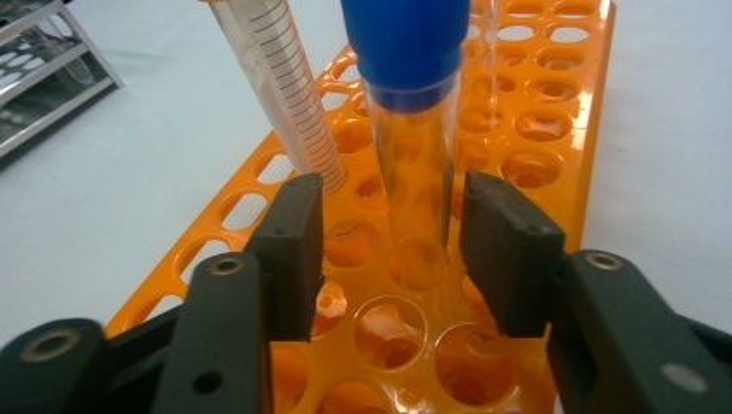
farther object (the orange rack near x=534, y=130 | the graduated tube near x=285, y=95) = The orange rack.
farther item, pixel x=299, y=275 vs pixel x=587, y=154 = Pixel x=587, y=154.
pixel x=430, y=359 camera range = 9.0 cm.
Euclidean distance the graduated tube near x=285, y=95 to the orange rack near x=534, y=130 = 9.2 cm.
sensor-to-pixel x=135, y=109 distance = 30.2 cm.
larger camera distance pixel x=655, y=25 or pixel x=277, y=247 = Pixel x=655, y=25.
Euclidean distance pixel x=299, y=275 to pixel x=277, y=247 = 0.7 cm.
